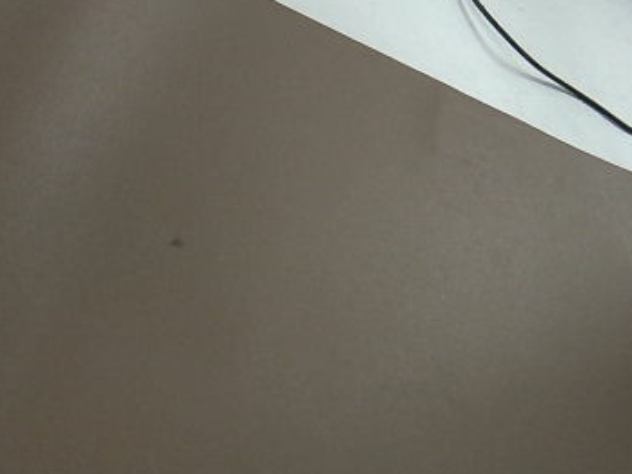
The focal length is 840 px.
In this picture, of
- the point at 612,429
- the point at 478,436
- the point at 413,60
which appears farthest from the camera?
the point at 413,60

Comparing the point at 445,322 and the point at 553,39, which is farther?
the point at 553,39

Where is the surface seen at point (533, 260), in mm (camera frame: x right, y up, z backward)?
(88, -10, -340)

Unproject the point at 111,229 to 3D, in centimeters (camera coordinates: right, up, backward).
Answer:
(-6.7, 0.3, -28.4)

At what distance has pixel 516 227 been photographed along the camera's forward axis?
13.53 inches

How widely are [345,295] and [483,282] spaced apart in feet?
0.195

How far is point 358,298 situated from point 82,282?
0.312 feet

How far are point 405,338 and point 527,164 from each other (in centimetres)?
10.4

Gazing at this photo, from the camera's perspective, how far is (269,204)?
0.308 meters

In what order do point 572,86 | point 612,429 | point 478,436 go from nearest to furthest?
1. point 478,436
2. point 612,429
3. point 572,86

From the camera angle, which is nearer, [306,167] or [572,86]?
[306,167]

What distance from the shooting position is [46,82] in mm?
296

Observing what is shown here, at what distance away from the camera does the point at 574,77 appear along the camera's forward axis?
54.6 cm

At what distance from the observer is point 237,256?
11.64 inches

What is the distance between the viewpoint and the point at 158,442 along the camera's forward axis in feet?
0.861

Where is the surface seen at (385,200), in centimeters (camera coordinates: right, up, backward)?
(2.7, 1.4, -32.6)

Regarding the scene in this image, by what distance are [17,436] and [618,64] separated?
0.466m

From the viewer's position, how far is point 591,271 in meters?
0.349

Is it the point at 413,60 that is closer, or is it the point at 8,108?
the point at 8,108

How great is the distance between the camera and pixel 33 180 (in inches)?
11.06

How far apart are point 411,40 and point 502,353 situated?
0.252m

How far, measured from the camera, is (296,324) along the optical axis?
29.4 centimetres

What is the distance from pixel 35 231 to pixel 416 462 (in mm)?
147
